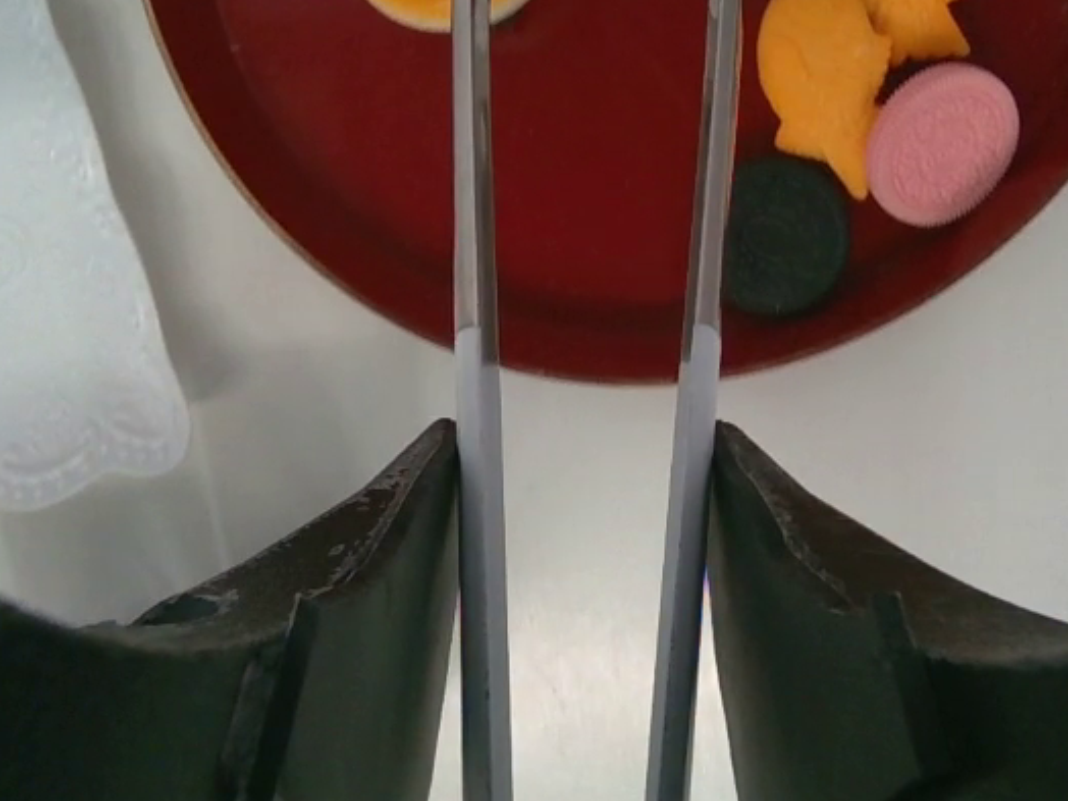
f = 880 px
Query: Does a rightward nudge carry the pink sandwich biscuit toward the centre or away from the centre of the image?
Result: away from the centre
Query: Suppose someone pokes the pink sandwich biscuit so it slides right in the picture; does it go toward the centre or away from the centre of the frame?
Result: away from the centre
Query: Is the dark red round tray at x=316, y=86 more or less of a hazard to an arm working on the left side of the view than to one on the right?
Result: more
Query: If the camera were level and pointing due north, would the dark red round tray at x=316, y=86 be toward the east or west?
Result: west
